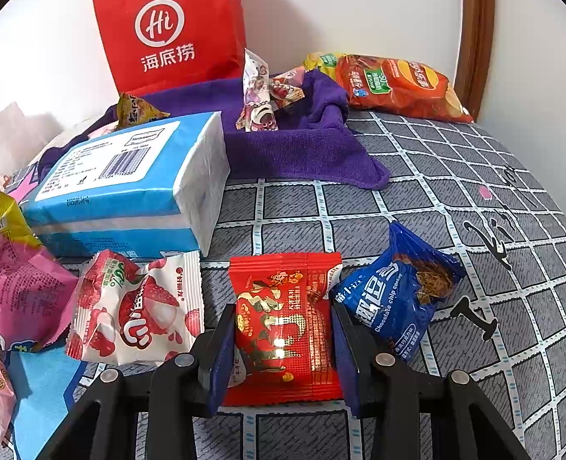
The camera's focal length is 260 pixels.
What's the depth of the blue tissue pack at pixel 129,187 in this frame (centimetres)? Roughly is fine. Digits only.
11
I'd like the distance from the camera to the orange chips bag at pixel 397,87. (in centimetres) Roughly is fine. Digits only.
27
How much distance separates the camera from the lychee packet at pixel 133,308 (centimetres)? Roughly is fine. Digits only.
11
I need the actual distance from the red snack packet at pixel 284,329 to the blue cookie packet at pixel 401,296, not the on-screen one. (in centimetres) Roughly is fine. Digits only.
5
